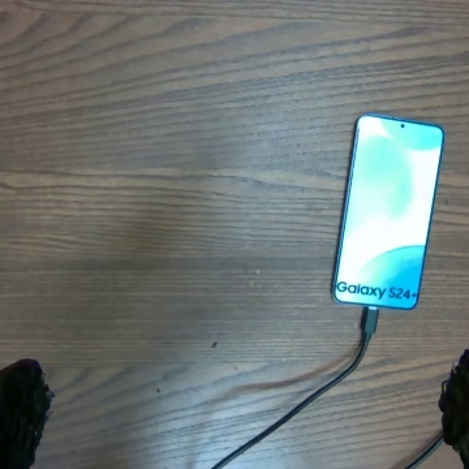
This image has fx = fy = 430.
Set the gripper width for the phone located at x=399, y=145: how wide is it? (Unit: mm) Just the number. 74
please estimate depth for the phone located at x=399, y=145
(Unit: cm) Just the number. 35.1
